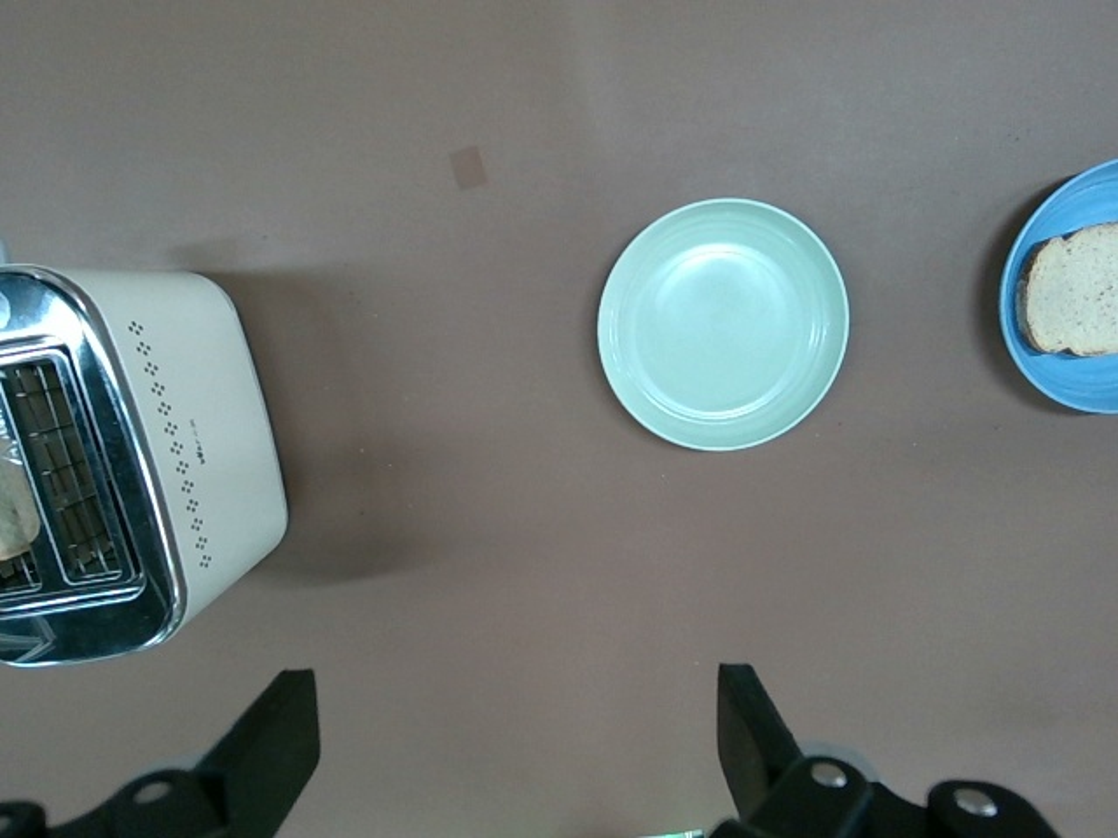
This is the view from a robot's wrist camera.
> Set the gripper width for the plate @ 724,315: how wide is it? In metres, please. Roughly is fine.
approx. 0.20 m
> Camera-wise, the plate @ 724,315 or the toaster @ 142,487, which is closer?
the toaster
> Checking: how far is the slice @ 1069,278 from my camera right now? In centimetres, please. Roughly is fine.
approx. 53 cm
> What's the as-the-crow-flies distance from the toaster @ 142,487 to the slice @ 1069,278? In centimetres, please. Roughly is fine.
approx. 68 cm
